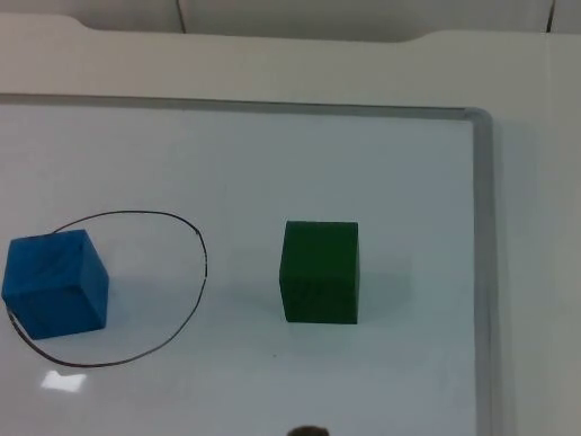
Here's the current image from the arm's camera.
<question>With the blue cube at pixel <55, 284> as the goal, is the required motion of the green cube at pixel <320, 273> to the left or to the right in the image?
[A] left
[B] right</question>
<answer>[A] left</answer>
<question>Is the green cube at pixel <320, 273> too wide relative to a 7 centimetres gripper opening?
[A] No
[B] Yes</question>
<answer>[A] No</answer>
